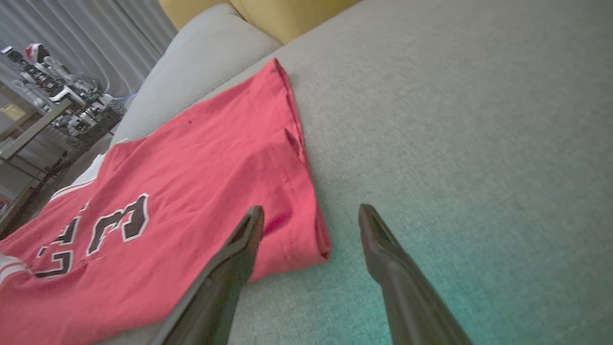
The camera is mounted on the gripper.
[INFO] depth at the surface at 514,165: 11.9 centimetres
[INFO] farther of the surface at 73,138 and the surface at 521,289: the surface at 73,138
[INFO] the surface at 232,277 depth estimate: 7.6 centimetres
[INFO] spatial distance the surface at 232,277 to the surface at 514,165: 14.3 centimetres
